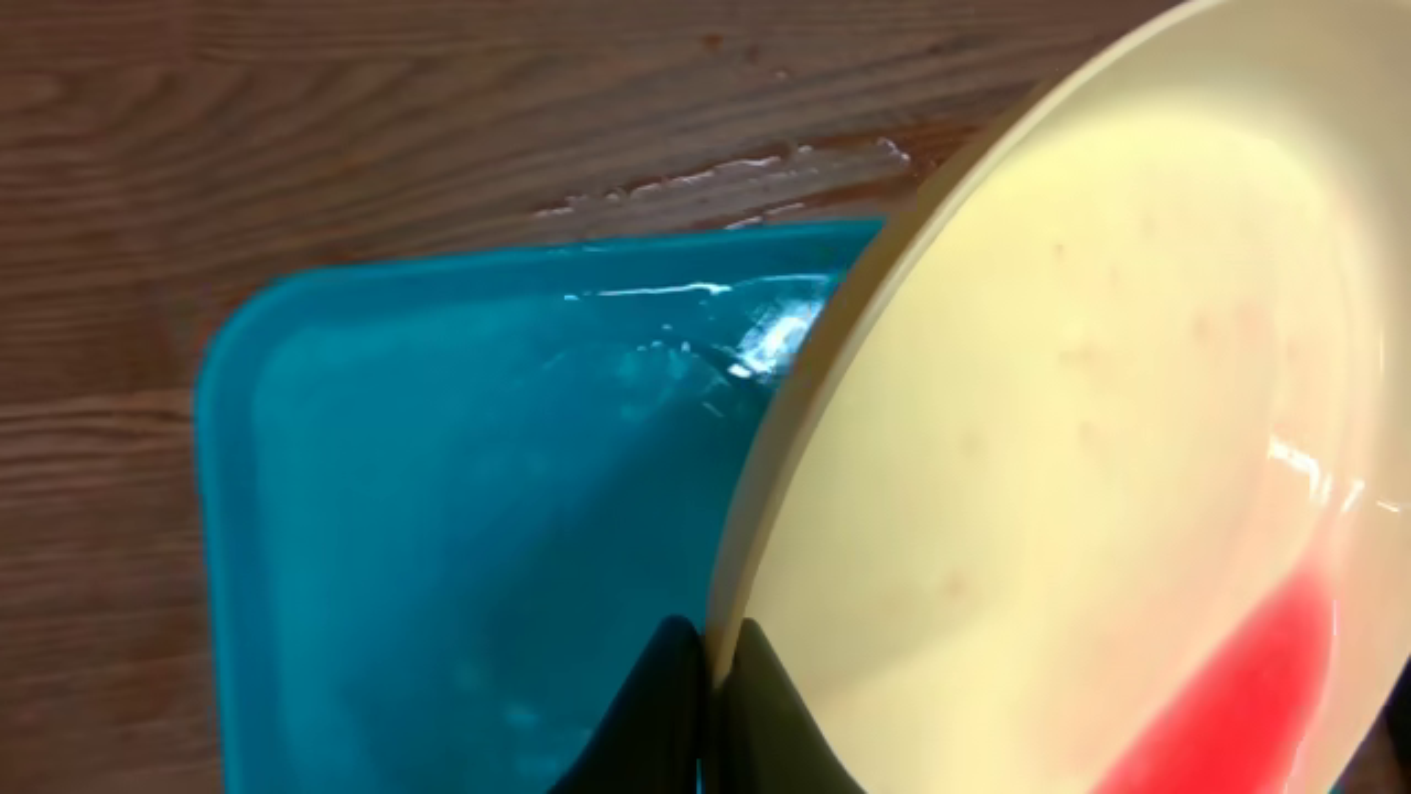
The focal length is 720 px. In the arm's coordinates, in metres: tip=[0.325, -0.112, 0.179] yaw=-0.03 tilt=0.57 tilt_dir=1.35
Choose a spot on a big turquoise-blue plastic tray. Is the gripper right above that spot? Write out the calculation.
Big turquoise-blue plastic tray: pixel (477, 415)
Where the gripper would land: (646, 532)
Error right in the picture ≈ -0.065 m
Error up in the picture ≈ 0.044 m
Picture right, in the arm's axes = (cos(yaw), sin(yaw)) = (cos(-0.03), sin(-0.03)) = (1.000, -0.030)
Picture up, in the arm's axes = (-sin(yaw), cos(yaw)) = (0.030, 1.000)
Move = error right × picture right + error up × picture up = -0.065 × (1.000, -0.030) + 0.044 × (0.030, 1.000) = (-0.064, 0.046) m
Goal = tip + move = (0.325, -0.112) + (-0.064, 0.046) = (0.261, -0.066) m
Length of the move = √((-0.064)² + 0.046²) = 0.079 m
Lined up (within 0.02 m)? 0.079 ≥ 0.02, so no
